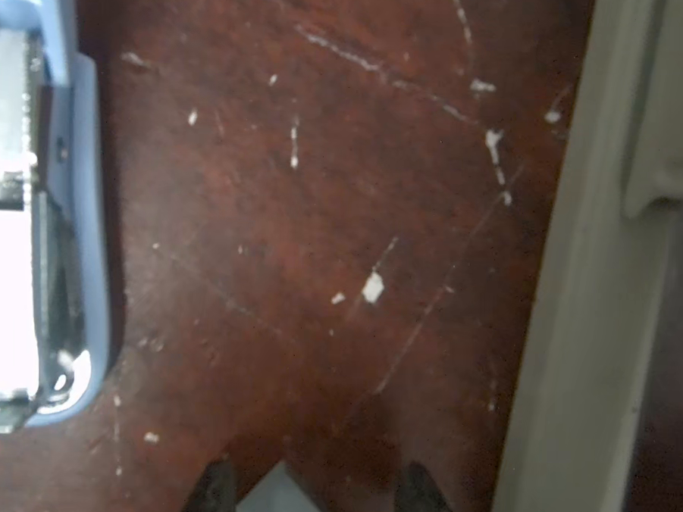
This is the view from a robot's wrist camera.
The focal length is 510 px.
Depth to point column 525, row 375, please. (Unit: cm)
10.6 cm

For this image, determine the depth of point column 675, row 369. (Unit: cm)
8.6 cm

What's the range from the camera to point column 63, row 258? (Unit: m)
0.079 m

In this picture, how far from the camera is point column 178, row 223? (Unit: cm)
9.0 cm

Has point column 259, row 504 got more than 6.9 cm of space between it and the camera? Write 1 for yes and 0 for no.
1

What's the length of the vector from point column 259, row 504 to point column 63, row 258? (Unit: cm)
5.6 cm

